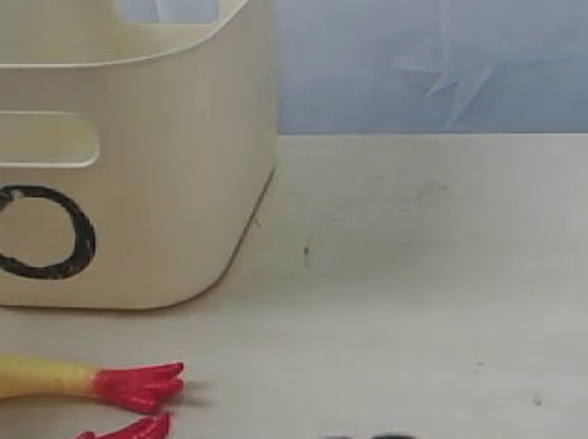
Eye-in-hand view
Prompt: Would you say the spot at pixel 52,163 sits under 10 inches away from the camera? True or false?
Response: false

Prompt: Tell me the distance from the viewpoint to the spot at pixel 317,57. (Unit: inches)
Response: 31.2 inches

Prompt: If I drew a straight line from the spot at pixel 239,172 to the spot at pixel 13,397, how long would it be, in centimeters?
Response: 18.1 centimeters

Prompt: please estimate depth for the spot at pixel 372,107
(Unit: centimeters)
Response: 80.4 centimeters

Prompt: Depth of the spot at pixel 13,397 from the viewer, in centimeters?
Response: 44.1 centimeters

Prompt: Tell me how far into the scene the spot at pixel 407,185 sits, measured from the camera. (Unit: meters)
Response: 0.615 meters

